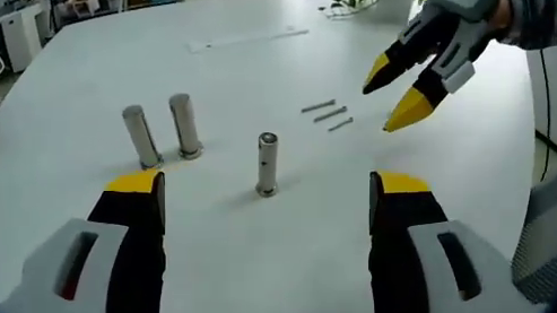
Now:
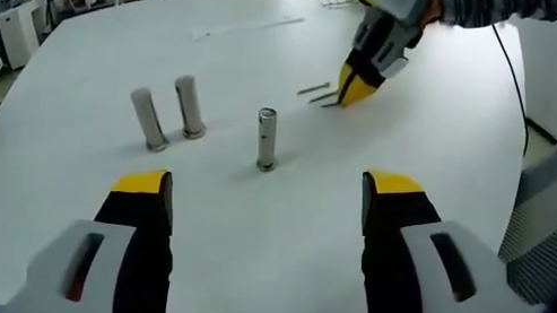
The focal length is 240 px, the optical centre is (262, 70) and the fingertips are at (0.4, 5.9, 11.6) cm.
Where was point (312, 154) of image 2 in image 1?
[315, 178]
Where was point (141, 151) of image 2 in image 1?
[135, 169]
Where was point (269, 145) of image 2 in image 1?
[269, 171]
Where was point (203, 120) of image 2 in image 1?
[200, 139]
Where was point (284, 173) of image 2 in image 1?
[285, 198]
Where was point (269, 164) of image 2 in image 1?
[270, 189]
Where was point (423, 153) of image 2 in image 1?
[431, 173]
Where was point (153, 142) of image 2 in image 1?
[147, 162]
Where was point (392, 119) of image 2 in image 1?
[400, 139]
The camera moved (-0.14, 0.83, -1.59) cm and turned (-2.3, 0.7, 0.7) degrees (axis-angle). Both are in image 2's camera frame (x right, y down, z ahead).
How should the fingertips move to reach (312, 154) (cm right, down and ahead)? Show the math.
Match in image 1: (315, 178)
Lens distortion: too large to triangulate
Estimated depth: about 22.3 cm
Right of the camera: about 4.9 cm
Down from the camera: about 8.3 cm
Offset = (right, down, depth) - fingertips = (4.9, 8.3, 22.3) - (0.4, 5.9, 11.6) = (4.5, 2.4, 10.7) cm
Between the fingers? no
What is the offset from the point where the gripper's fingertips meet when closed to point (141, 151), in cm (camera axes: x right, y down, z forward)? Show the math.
Match in image 1: (135, 169)
Lens distortion: too large to triangulate
Estimated depth: about 21.6 cm
Right of the camera: about -12.5 cm
Down from the camera: about 8.5 cm
Offset = (right, down, depth) - fingertips = (-12.5, 8.5, 21.6) - (0.4, 5.9, 11.6) = (-12.9, 2.6, 10.0) cm
Between the fingers? no
